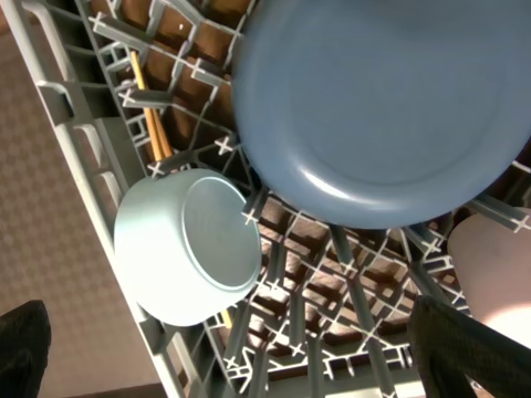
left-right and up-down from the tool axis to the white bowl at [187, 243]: 0.025 meters to the left and 0.048 meters down
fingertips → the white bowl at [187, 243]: 0.130 meters
